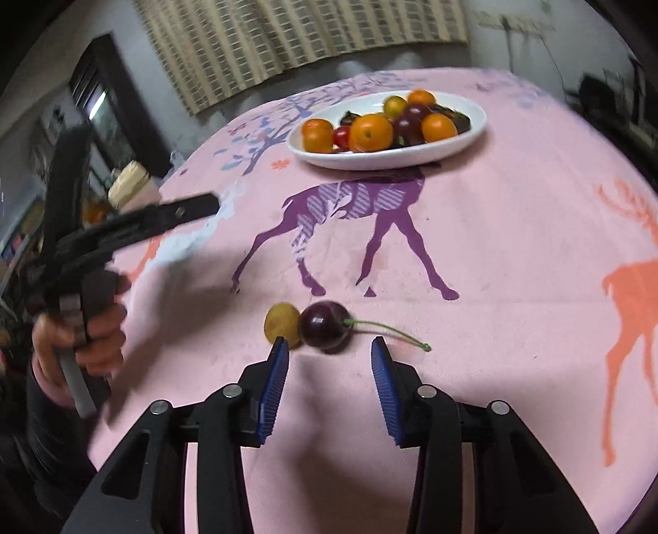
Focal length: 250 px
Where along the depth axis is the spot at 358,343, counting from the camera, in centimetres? Measured from the camera, the spot at 358,343 is 13.8 cm away.
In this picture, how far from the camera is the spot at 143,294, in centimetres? From where the picture was taken, the spot at 143,294 is about 25.1 cm away.
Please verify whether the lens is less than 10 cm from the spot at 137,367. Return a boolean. false
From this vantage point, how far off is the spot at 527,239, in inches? The range from the camera to the spot at 527,239 is 5.4 in.
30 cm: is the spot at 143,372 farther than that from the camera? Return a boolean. false
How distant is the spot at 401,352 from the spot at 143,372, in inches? The spot at 143,372 and the spot at 401,352 sit about 8.7 in from each other.
